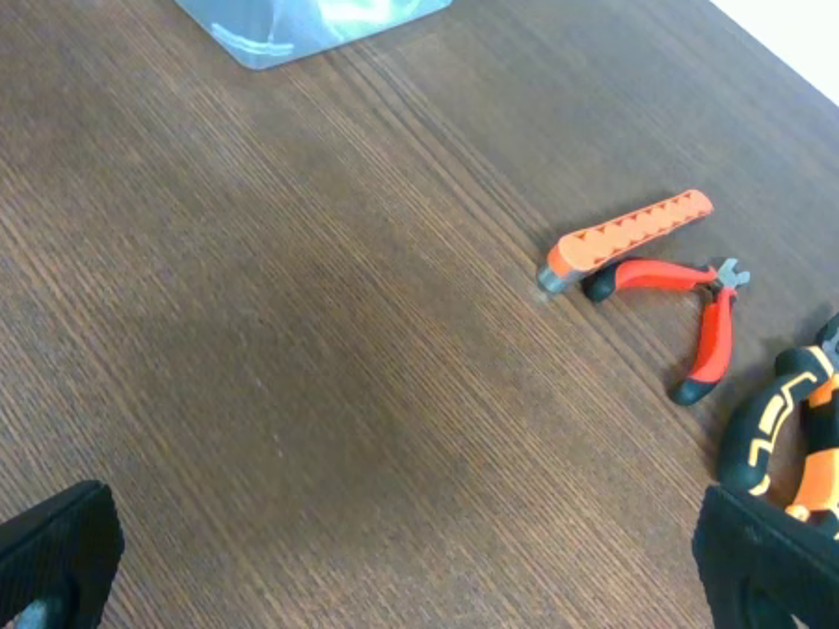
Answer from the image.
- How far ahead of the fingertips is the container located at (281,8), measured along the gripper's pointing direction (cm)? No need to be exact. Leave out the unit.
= 22
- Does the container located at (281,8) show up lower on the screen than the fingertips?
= No
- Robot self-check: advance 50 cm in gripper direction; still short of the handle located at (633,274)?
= No
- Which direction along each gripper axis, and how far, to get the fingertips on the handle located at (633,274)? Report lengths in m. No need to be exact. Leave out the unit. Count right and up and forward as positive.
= (0.11, -0.04, 0.19)
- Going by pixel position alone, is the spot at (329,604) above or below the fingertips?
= Below
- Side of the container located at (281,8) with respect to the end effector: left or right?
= left
